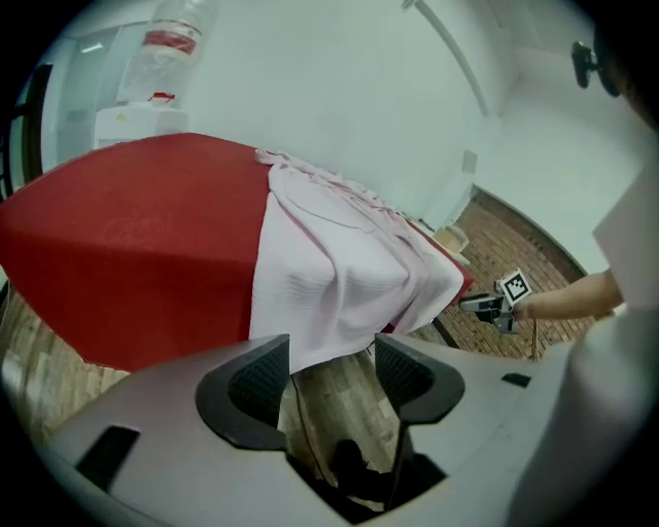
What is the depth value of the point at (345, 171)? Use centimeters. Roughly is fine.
85 cm

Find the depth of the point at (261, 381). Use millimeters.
59 mm

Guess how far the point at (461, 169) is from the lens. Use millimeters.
1152 mm

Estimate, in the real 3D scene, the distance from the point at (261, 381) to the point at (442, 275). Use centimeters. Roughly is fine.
35 cm

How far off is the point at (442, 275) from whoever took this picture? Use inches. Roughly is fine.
11 in

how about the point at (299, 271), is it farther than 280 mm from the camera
no

